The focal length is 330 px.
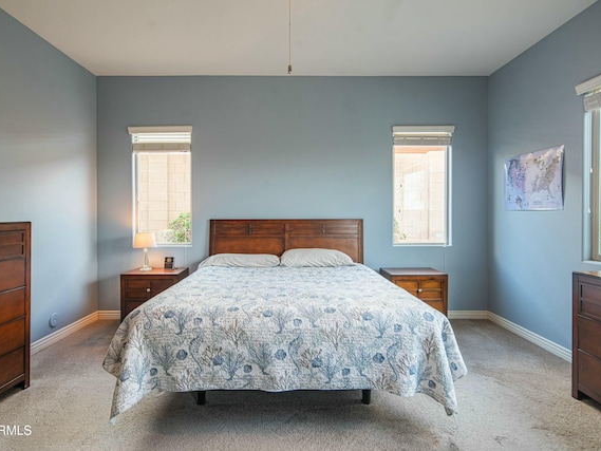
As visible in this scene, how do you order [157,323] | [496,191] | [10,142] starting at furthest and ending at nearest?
[496,191]
[10,142]
[157,323]

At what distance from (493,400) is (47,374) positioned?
3300 millimetres

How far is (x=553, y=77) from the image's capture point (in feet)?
9.97

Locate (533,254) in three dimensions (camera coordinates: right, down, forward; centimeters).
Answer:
(233, 28, 332)

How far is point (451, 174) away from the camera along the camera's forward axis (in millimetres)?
4037

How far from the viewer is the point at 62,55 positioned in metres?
3.33

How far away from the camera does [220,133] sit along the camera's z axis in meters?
3.94

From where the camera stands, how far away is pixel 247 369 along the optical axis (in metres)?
1.82

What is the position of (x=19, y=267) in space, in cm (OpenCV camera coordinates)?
(-195, 29, 222)

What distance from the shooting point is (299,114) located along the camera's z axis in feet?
13.0

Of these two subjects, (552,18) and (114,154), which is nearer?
(552,18)

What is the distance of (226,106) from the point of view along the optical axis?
393 centimetres

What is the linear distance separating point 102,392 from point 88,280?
188 cm

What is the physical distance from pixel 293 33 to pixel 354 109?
126 cm

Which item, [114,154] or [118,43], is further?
[114,154]

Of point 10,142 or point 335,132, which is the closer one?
point 10,142

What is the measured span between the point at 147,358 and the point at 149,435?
45cm

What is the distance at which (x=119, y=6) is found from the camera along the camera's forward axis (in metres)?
2.59

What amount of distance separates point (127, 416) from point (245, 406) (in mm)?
726

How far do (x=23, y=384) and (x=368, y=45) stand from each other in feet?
13.3

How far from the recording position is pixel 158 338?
5.98ft

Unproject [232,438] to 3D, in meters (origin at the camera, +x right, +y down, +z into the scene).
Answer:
(-0.38, 1.19, 1.81)

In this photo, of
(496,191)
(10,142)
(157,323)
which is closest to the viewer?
(157,323)
